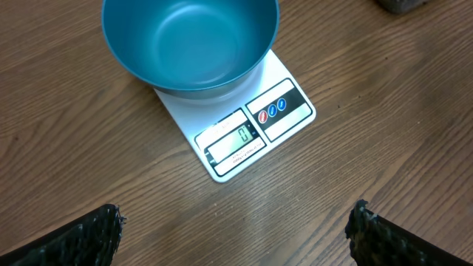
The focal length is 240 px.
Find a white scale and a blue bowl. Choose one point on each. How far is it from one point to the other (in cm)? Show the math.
White scale: pixel (235, 125), depth ≈ 28.5 cm
Blue bowl: pixel (189, 43), depth ≈ 28.6 cm
Gap in the image plane ≈ 11.1 cm
Depth gap = 28.6 - 28.5 = 0.1 cm
Straight-line distance = √(gap in the image plane² + depth gap²) = √(11.1² + 0.1²) = 11.1 cm
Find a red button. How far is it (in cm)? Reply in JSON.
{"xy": [263, 114], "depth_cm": 29.0}
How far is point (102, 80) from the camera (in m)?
0.315
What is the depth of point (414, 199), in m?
0.292
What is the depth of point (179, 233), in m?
0.271
